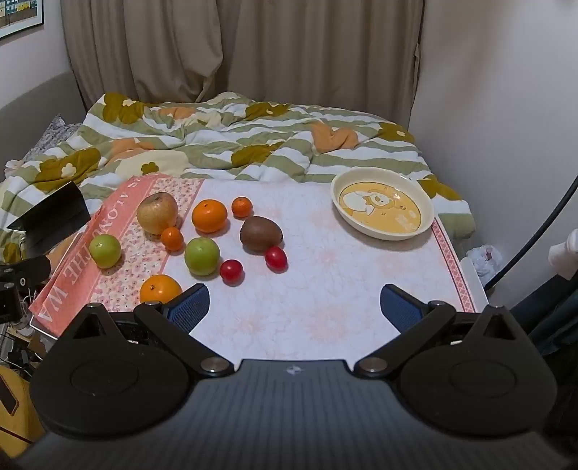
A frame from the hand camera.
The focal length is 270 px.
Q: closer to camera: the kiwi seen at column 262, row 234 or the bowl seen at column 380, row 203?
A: The kiwi
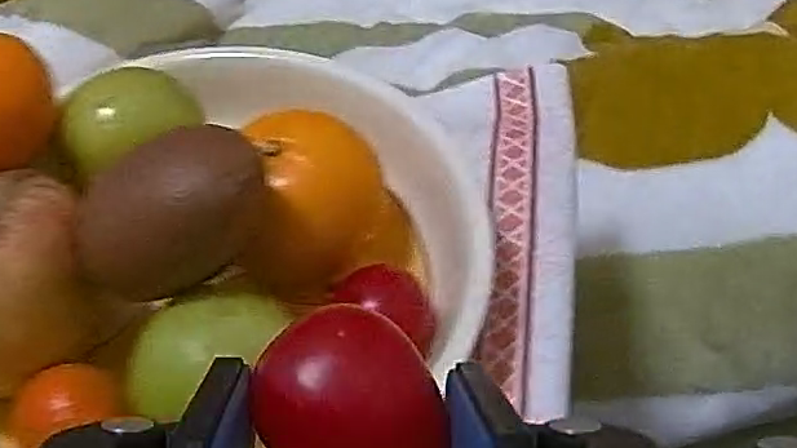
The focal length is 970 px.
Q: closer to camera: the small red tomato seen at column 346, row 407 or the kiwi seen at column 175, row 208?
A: The small red tomato
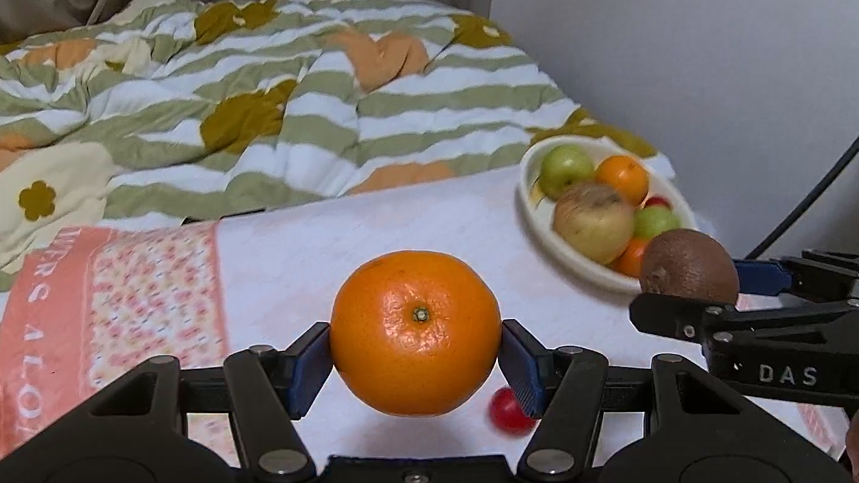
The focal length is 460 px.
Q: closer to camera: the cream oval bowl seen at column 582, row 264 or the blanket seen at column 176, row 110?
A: The cream oval bowl
